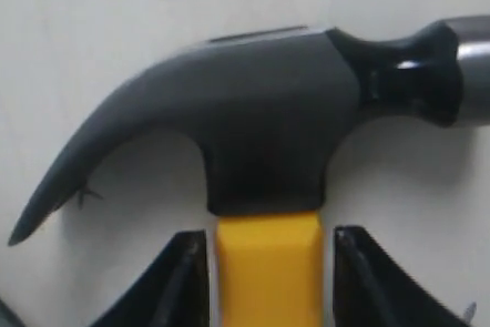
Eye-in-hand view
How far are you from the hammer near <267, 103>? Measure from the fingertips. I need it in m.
Around 0.038 meters
